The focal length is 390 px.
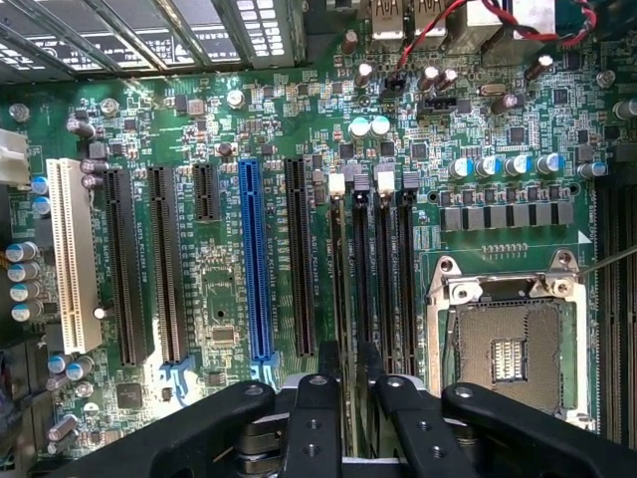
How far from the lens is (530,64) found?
0.18 meters

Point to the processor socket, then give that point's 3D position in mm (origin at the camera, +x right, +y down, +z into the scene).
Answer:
[509, 349], at (92, 50, 186)

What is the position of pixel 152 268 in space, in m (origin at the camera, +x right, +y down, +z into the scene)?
(-0.078, 0.012, 0.186)

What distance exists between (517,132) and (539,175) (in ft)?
0.07

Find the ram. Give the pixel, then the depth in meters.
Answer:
(345, 299), 0.185 meters

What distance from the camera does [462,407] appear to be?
0.10 m

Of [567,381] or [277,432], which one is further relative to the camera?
[567,381]

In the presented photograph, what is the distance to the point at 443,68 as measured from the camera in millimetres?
180

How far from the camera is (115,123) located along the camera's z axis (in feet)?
0.60

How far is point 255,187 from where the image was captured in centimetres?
17.6

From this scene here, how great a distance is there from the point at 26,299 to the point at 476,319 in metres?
0.21

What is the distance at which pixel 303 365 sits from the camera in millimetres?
189

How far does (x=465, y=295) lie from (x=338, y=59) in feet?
0.41

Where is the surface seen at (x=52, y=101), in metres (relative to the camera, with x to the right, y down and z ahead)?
(-0.124, -0.067, 0.181)

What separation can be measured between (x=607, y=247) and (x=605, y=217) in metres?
0.01

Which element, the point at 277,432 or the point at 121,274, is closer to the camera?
the point at 277,432

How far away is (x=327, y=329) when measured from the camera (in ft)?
0.61

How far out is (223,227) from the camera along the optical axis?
0.18 metres

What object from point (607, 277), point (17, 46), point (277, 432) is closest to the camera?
point (277, 432)
